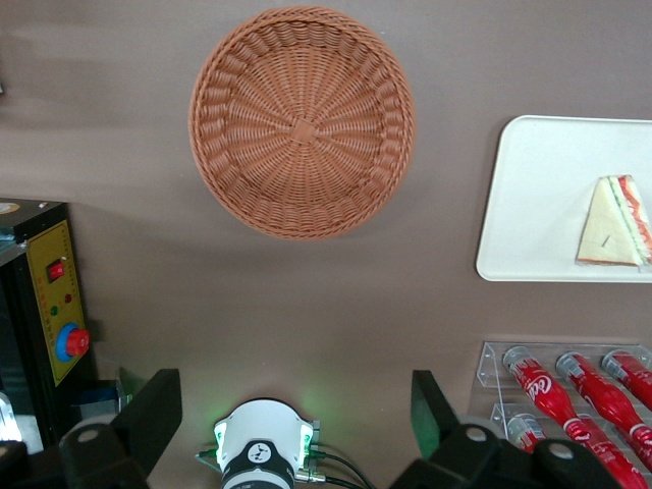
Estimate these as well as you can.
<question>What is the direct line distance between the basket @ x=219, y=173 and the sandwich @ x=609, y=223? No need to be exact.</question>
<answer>About 23 in</answer>
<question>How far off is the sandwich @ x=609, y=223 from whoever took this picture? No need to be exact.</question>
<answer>About 23 in</answer>
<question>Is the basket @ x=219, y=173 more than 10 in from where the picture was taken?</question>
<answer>Yes</answer>
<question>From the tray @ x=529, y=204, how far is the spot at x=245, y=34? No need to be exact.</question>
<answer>About 19 in</answer>
